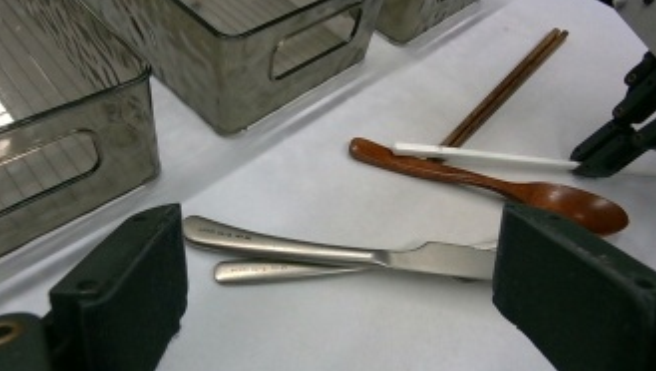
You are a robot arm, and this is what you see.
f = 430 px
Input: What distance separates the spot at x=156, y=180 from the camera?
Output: 250 millimeters.
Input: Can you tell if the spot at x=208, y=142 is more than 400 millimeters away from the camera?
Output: No.
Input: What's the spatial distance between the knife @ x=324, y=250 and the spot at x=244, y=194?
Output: 61 millimeters.
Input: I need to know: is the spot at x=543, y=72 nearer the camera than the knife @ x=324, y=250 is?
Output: No.
